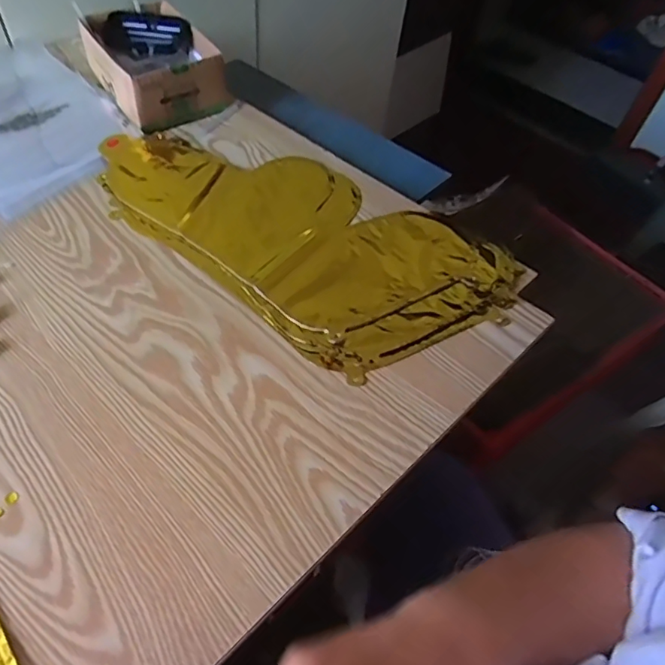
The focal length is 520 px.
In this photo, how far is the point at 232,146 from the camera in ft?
2.175

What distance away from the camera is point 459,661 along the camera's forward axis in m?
0.241

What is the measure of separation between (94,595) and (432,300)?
38.4 centimetres

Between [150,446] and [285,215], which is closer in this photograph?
[150,446]

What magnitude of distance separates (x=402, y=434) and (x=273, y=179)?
35.3cm

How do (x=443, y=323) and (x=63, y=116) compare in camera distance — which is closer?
(x=443, y=323)

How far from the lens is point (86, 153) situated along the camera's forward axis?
2.037ft

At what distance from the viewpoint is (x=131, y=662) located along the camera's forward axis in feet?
0.997

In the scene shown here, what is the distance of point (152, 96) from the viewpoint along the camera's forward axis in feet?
2.066

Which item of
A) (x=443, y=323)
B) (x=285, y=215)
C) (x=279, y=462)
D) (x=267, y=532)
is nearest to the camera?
(x=267, y=532)

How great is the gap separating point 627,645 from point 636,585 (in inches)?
1.57

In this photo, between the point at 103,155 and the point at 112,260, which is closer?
the point at 112,260

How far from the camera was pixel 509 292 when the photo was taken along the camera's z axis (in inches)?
20.88

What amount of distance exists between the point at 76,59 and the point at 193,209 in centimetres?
39.7

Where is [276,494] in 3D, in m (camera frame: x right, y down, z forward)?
(-0.043, 0.122, 0.383)

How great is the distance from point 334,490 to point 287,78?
140.1cm

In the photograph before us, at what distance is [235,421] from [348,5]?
1.344m

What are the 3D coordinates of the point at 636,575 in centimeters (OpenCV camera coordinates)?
(17.4, 14.1, 31.3)

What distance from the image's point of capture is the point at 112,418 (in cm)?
41.0

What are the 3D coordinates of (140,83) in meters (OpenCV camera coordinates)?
(-0.227, -0.290, 0.612)

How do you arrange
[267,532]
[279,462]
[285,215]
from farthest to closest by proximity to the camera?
[285,215]
[279,462]
[267,532]

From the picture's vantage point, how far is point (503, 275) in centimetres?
54.4

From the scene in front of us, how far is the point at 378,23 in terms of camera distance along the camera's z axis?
144.1cm
